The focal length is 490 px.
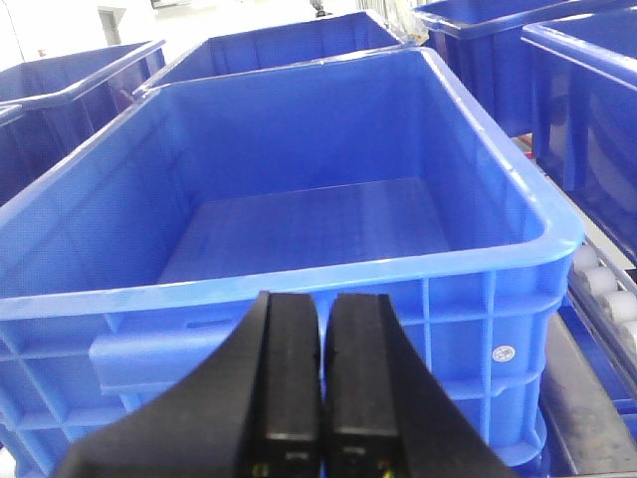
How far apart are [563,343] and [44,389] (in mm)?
317

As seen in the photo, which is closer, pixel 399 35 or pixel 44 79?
pixel 399 35

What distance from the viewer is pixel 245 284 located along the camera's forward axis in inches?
8.44

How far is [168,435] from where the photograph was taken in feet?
0.212

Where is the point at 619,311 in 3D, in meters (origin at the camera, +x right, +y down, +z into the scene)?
(0.252, 0.076, 0.399)

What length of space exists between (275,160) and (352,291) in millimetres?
427

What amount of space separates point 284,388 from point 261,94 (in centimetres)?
53.1

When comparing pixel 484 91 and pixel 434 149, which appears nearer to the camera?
pixel 434 149

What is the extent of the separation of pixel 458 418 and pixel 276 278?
0.469ft

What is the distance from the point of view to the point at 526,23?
0.643 metres

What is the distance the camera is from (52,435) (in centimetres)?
27.5

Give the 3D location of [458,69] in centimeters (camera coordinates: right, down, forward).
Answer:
(21.8, -21.4, 71.3)

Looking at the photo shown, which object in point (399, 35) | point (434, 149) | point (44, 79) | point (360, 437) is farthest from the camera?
point (44, 79)

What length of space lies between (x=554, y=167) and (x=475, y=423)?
43.0cm

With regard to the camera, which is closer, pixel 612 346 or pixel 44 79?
pixel 612 346

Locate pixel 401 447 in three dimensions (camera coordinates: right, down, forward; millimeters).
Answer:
(14, 33, 71)

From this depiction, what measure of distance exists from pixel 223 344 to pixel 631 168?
0.435m

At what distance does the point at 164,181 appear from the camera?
0.551 m

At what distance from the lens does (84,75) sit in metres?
0.981

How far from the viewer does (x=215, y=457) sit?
0.060 m

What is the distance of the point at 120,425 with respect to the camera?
2.67 inches

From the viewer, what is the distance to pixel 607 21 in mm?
578

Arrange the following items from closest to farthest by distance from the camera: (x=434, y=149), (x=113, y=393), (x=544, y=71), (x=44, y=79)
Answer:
(x=113, y=393) → (x=434, y=149) → (x=544, y=71) → (x=44, y=79)
